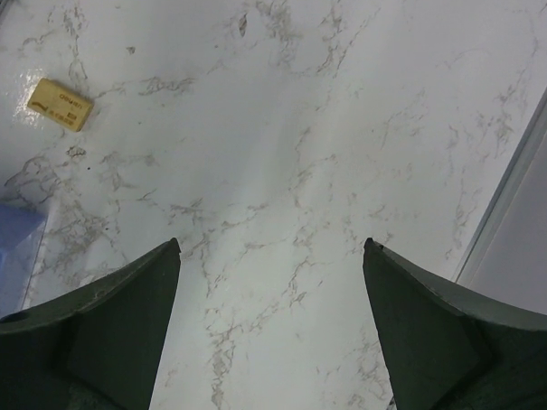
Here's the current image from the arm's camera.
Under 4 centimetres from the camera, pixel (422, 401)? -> no
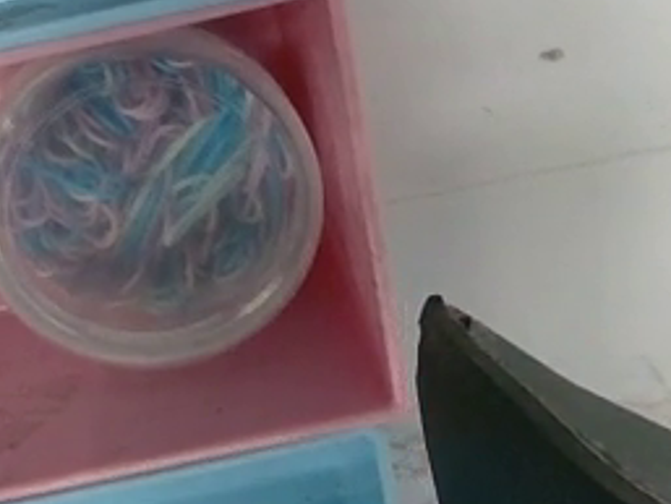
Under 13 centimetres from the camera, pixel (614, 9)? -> no
